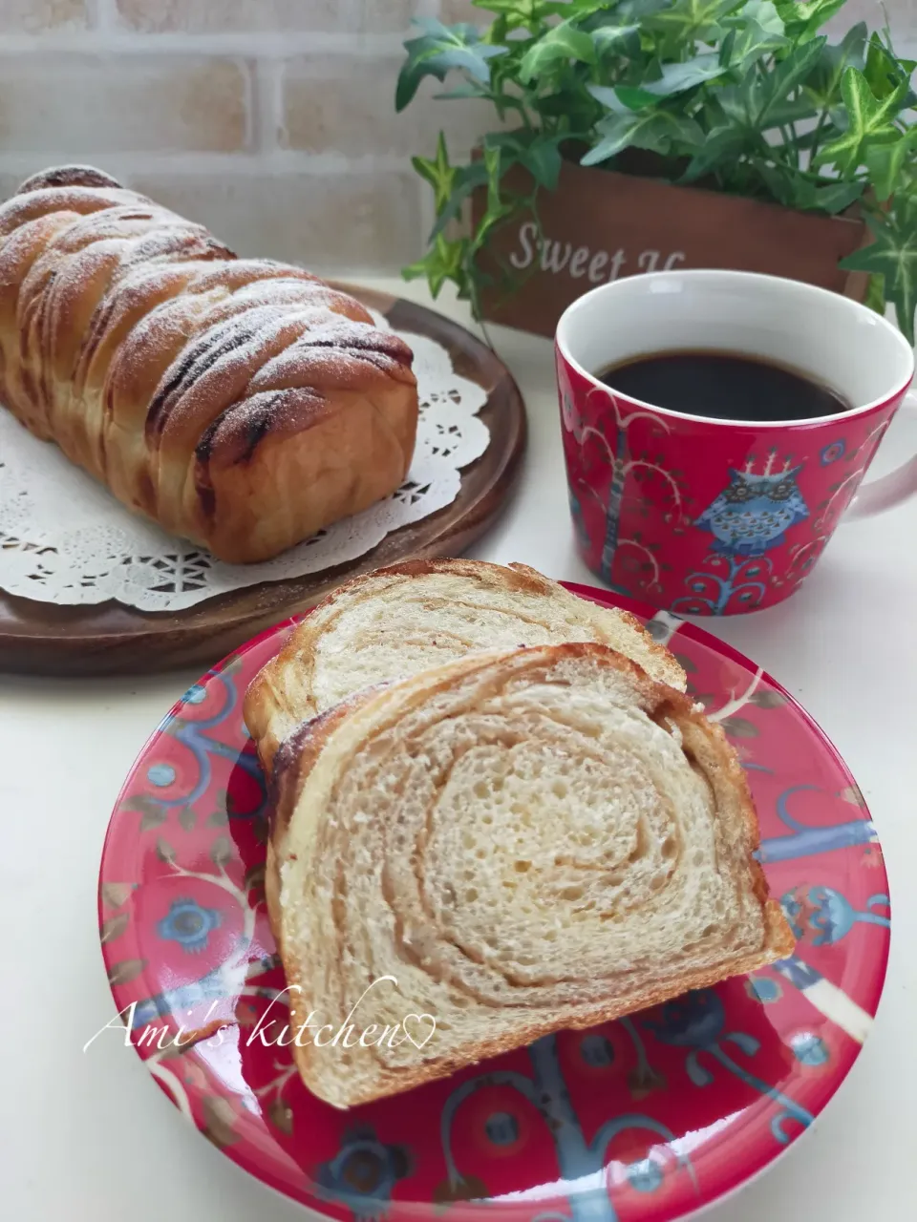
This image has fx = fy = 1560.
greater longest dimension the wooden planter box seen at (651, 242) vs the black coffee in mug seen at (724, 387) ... the wooden planter box
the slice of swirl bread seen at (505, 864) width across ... 0.11m
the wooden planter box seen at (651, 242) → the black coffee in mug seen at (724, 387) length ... 0.10m
